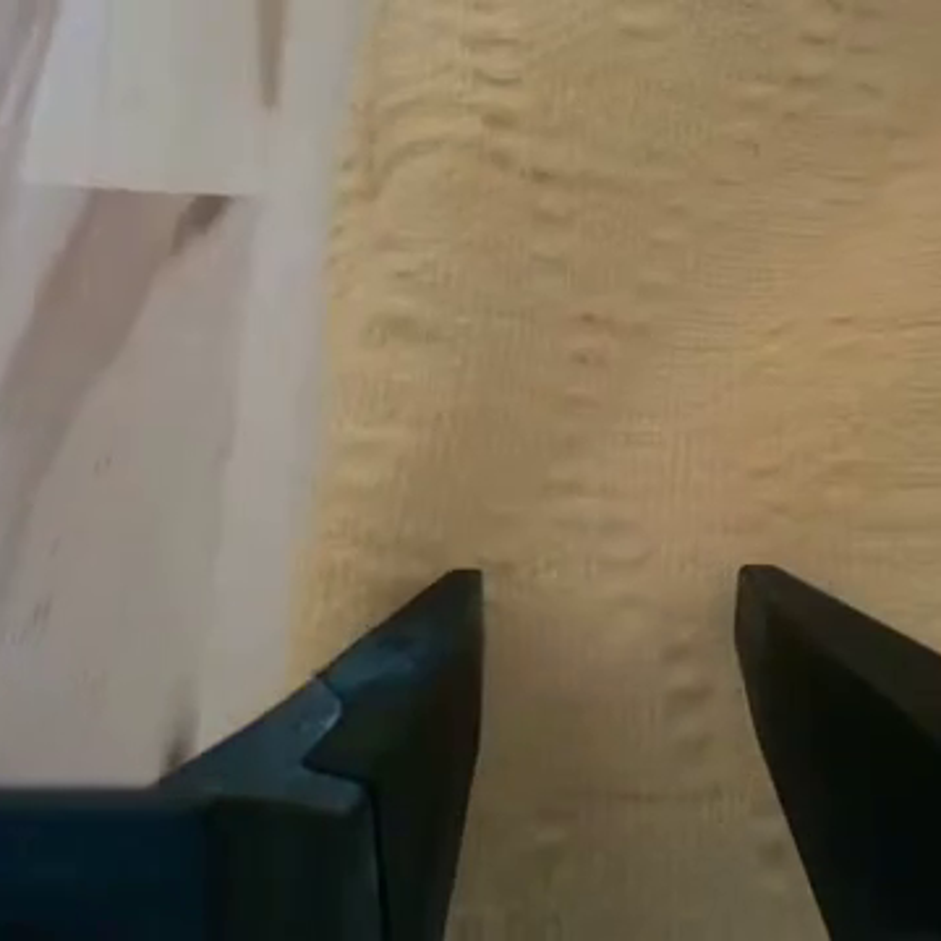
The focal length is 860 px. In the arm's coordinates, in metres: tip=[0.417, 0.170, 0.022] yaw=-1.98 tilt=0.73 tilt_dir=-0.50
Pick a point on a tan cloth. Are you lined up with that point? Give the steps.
Tan cloth: pixel (853, 291)
Where the gripper would land, going straight down: (580, 654)
Offset right in the picture ≈ 0.042 m
Offset up in the picture ≈ 0.055 m
Picture right, in the arm's axes = (cos(yaw), sin(yaw)) = (cos(-1.98), sin(-1.98)) = (-0.398, -0.917)
Picture up, in the arm's axes = (-sin(yaw), cos(yaw)) = (0.917, -0.398)
Move = offset right × picture right + offset up × picture up = 0.042 × (-0.398, -0.917) + 0.055 × (0.917, -0.398) = (0.034, -0.060) m
Target = tip + move = (0.417, 0.170) + (0.034, -0.060) = (0.451, 0.110) m
Distance to move = √(0.034² + (-0.060)²) = 0.069 m
Lined up (within 0.02 m)? 0.069 ≥ 0.02, so no
